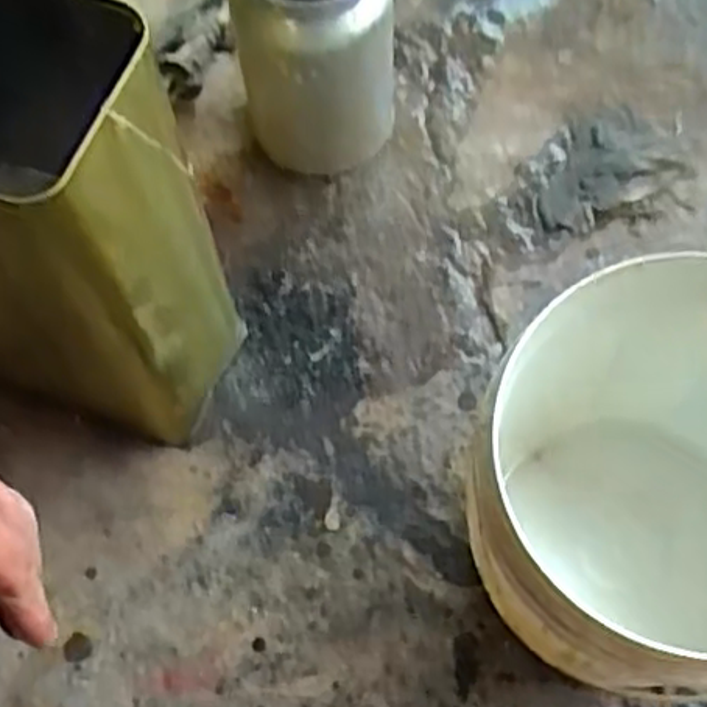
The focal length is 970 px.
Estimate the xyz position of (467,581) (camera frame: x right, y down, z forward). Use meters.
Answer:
(0.072, 0.145, 0.596)

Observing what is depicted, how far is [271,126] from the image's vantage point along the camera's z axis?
2.351ft

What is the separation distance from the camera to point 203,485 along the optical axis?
0.630 metres

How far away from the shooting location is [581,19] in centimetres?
79.8

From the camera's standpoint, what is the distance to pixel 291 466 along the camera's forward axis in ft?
2.086

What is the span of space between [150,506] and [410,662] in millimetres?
194

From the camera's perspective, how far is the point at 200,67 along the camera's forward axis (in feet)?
2.490

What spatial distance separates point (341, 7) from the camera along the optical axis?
61.1 centimetres

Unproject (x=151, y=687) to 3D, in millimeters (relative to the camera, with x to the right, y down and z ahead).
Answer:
(-123, 204, 573)

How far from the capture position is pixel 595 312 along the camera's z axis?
0.502 m

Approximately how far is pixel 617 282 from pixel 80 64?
0.271 meters

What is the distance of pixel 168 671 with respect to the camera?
0.577 metres

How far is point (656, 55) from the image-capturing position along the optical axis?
2.499 feet

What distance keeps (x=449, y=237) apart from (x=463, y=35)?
0.173 m

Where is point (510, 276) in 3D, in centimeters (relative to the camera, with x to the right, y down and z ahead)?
(10.8, -4.9, 68.0)

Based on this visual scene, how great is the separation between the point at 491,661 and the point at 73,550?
0.890ft

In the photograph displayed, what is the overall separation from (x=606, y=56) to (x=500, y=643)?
46.3 centimetres

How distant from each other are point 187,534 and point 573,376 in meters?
0.260
